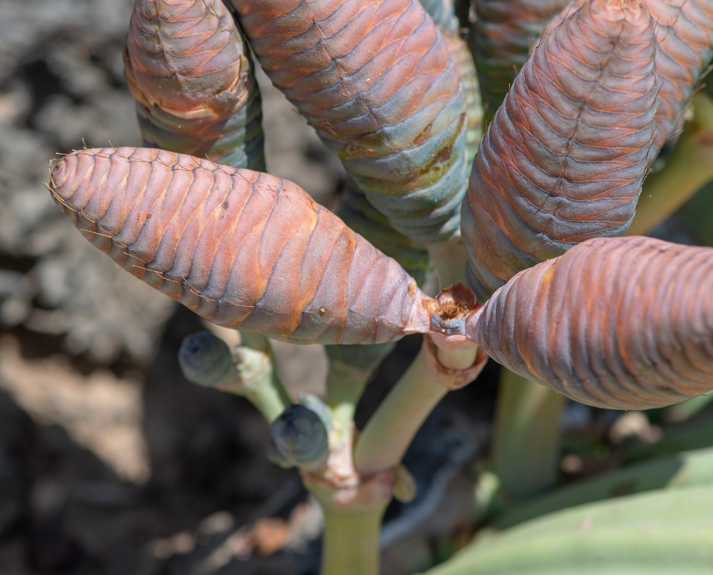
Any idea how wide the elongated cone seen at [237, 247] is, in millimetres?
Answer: Just about 20mm.
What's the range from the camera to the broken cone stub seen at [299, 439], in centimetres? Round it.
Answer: About 15cm.
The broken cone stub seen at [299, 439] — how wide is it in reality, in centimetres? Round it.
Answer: About 1cm, judging by the image.
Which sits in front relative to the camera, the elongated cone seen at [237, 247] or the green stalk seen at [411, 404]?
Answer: That's the elongated cone.
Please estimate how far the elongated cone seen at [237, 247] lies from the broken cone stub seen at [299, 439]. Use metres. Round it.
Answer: Just about 0.04m.
